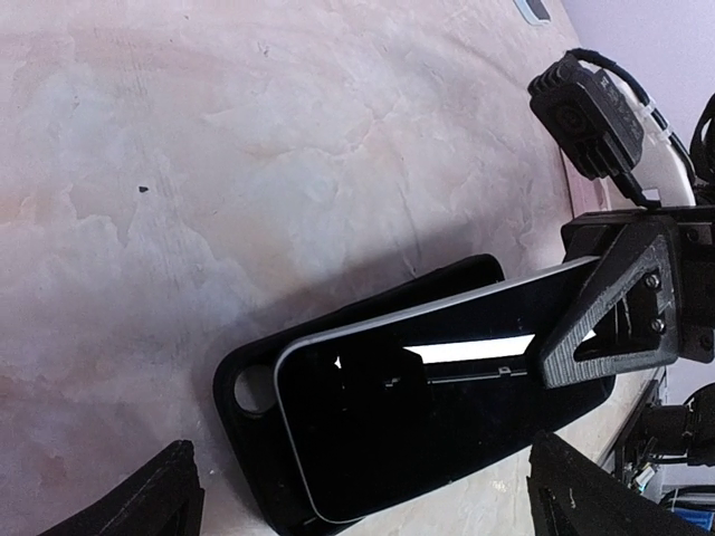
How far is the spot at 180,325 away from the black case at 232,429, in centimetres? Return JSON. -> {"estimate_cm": 3.6}
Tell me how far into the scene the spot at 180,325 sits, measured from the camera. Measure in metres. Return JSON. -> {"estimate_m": 0.112}
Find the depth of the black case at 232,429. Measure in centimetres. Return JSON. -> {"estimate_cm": 11.3}
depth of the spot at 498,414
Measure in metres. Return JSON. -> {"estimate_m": 0.134}
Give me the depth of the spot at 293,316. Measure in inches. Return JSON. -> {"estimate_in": 5.3}
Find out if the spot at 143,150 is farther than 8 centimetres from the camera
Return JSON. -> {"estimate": true}
